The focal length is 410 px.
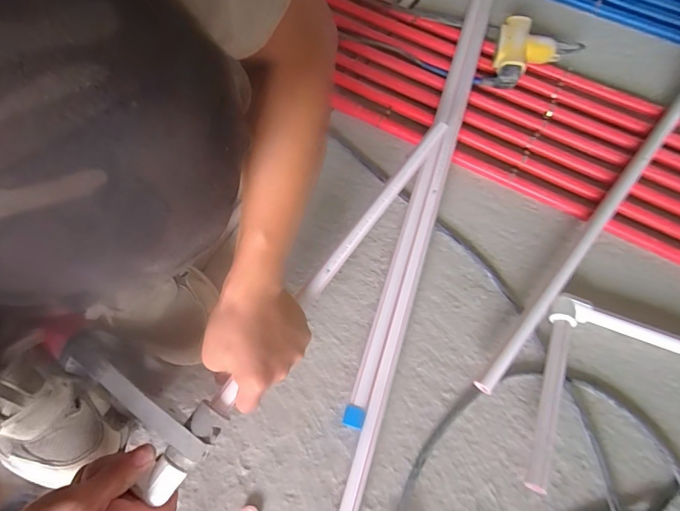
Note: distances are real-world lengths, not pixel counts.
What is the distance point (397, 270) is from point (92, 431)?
385 millimetres

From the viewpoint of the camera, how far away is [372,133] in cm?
64.9

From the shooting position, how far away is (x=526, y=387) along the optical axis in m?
0.491

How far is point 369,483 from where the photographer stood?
44.7cm

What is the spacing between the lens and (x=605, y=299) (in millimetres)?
551

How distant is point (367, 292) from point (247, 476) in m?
0.256

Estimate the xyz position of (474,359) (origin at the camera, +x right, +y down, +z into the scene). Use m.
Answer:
(0.167, 0.129, 0.506)

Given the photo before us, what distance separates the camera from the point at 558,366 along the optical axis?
1.630ft

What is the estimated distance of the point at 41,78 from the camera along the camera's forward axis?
0.320ft

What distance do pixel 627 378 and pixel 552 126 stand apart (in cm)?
38.8

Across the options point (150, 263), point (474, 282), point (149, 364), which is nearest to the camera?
point (150, 263)

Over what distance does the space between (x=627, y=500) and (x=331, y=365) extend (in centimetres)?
35.1

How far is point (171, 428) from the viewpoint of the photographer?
376 mm

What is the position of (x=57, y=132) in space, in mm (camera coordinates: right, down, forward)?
(-72, -31, 104)

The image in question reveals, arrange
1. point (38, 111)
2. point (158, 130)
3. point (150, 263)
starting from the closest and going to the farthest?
point (38, 111) → point (158, 130) → point (150, 263)

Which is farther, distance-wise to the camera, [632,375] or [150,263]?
[632,375]

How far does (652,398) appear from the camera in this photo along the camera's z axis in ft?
1.616

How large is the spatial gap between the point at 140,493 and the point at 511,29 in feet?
2.637

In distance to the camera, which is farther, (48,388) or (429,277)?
(429,277)

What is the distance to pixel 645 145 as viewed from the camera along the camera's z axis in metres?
0.612

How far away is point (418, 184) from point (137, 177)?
17.99 inches

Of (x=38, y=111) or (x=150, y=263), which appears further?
(x=150, y=263)

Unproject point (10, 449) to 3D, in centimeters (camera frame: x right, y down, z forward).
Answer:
(-32.9, 19.4, 40.7)
